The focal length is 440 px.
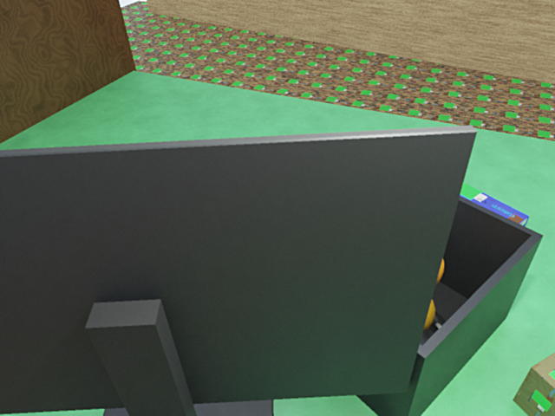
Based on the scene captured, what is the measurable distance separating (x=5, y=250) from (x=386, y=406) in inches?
17.58

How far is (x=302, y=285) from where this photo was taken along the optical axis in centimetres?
36.5

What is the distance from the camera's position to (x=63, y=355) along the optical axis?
414 mm

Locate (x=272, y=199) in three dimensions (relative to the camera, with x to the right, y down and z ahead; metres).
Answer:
(-0.003, -0.006, 0.309)

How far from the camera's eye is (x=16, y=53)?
1.140 meters

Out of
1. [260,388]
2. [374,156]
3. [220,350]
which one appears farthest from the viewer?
[260,388]

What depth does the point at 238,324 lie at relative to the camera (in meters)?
0.394

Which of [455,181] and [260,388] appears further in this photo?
[260,388]

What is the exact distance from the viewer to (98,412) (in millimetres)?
583

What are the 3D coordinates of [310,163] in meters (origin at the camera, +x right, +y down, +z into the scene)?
(0.021, -0.029, 0.291)

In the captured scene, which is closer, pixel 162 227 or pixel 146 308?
pixel 162 227

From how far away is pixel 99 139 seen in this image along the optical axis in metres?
1.160

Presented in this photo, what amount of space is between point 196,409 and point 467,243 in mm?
443

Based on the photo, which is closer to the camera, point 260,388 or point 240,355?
point 240,355

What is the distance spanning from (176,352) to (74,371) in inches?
4.24

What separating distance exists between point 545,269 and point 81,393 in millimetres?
719

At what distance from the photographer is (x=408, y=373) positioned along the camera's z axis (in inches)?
17.91

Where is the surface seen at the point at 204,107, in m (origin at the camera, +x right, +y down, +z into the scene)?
(-0.212, -0.292, 1.285)

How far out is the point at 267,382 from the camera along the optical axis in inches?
17.94

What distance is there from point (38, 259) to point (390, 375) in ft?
1.137

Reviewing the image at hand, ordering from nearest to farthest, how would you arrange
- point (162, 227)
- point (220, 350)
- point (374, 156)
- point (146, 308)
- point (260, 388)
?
point (374, 156)
point (162, 227)
point (146, 308)
point (220, 350)
point (260, 388)

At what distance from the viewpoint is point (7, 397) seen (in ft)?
1.494

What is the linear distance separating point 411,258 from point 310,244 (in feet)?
0.272
